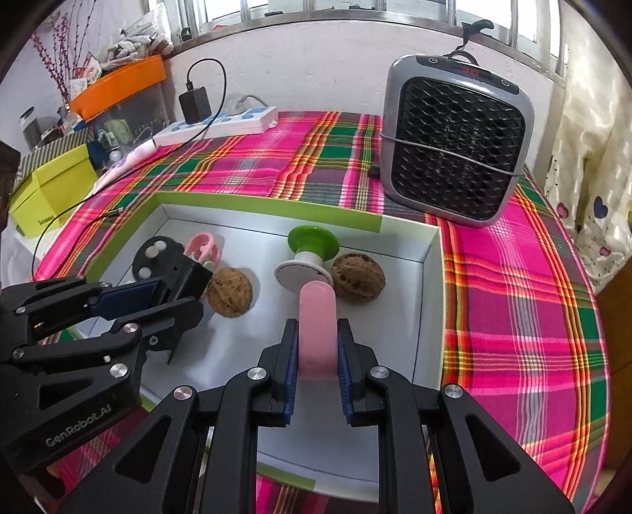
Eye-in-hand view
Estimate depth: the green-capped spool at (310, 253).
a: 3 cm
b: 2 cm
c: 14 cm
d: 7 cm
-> c
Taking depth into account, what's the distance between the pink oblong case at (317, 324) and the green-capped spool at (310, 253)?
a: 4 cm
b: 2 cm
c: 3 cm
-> a
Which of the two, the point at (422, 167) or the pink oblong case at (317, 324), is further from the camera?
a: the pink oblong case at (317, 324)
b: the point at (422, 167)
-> b
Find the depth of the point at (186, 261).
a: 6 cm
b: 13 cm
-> b
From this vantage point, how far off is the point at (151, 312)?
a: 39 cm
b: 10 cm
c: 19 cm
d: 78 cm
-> b
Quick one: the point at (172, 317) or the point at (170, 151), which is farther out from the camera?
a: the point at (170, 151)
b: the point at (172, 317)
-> a
